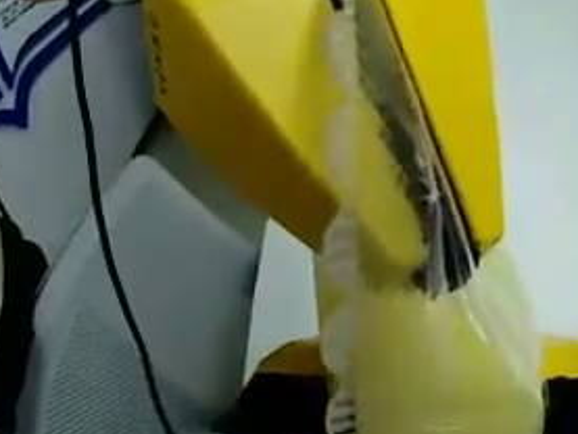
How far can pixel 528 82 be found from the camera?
526 millimetres

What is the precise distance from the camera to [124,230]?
1.204 feet

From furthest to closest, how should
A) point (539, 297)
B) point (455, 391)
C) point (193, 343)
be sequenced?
point (193, 343)
point (539, 297)
point (455, 391)

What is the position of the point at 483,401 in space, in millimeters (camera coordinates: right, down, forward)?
(26, 29, 58)

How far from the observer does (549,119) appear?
465mm

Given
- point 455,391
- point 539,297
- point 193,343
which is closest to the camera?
point 455,391

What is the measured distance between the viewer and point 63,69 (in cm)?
141.7

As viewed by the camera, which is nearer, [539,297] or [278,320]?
[539,297]

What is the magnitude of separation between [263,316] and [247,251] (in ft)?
0.257

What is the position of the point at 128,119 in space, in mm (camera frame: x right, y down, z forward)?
(-822, -429, 2060)

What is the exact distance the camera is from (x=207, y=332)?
1.305 feet

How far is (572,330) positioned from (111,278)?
382mm

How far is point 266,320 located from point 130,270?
13.6 centimetres

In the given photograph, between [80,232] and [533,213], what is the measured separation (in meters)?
0.424

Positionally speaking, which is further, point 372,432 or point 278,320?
point 278,320

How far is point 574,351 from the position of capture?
0.075 metres

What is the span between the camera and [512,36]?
61.7 centimetres

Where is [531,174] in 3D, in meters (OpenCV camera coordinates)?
(0.260, -0.042, 0.424)

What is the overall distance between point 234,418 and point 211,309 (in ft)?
1.106

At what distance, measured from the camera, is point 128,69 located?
2.027 metres

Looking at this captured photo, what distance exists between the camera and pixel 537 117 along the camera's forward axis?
47.4 centimetres

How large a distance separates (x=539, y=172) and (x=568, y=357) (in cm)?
41.6
